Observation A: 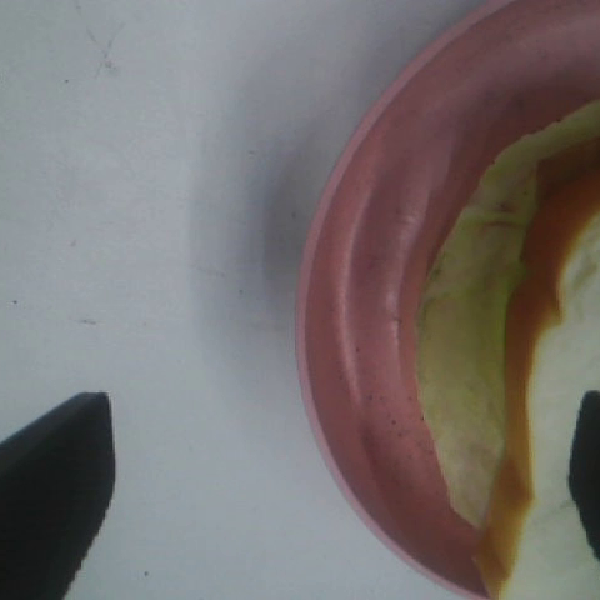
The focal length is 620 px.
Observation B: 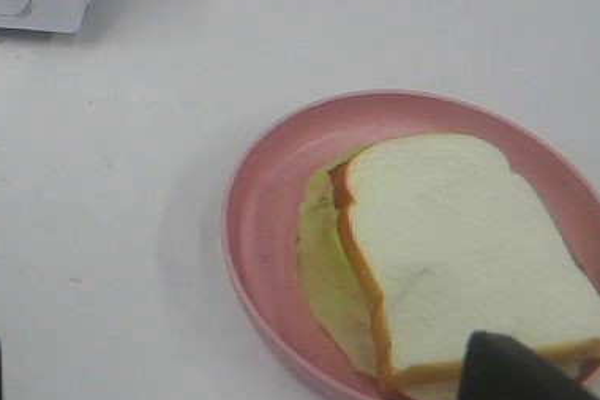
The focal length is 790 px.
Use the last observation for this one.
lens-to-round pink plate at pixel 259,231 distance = 43 cm
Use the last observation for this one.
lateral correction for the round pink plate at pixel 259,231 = Right
